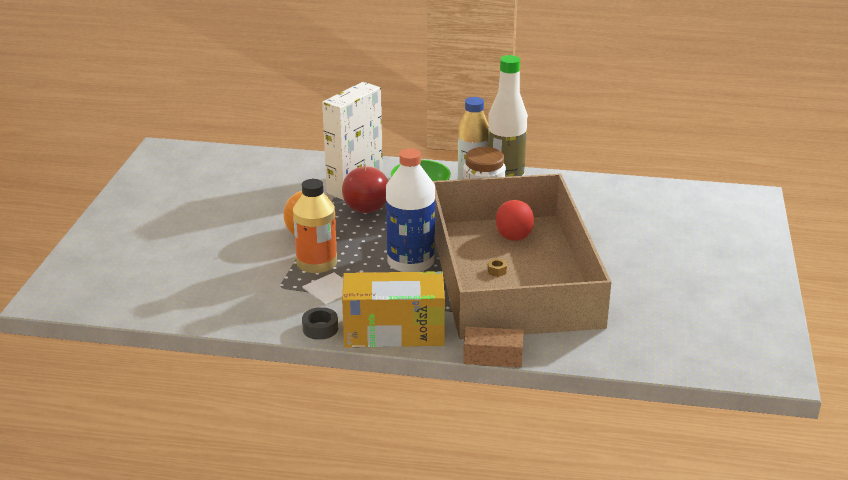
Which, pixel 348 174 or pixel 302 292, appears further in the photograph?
pixel 348 174

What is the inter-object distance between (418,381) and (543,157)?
127.5cm

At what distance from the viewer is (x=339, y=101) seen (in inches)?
70.78

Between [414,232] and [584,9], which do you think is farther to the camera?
[584,9]

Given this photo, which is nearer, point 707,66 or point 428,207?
point 428,207

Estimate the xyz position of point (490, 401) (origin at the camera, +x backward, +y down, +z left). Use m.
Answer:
(-2.863, 0.395, -0.163)

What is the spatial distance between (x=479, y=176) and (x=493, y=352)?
37.2 cm

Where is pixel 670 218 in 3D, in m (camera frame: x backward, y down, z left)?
(-1.817, -0.033, -0.383)

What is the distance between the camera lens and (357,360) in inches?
60.23

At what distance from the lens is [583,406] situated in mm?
2847

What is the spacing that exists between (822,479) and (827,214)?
4.028 feet

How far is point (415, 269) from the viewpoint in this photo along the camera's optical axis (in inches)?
66.32

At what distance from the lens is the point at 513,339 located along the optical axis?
1.50 meters

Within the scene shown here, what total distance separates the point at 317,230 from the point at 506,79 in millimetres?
377

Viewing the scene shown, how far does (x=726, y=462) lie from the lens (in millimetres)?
2678

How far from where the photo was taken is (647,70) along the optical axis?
4.58 meters

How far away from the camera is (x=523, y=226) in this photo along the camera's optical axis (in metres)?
1.72
